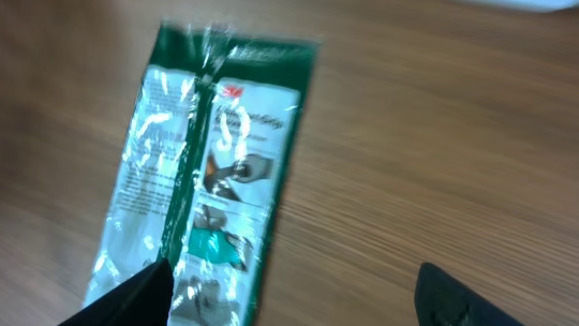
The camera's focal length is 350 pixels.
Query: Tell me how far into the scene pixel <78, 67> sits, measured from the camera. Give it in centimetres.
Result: ~31.4 cm
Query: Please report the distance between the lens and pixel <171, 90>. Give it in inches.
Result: ~10.9 in
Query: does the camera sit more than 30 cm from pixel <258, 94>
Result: no
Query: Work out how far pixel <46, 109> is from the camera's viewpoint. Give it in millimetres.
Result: ~319 mm
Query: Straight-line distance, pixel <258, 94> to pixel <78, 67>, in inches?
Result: ~7.2 in
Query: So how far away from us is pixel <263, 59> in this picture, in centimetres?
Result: ~26.2 cm
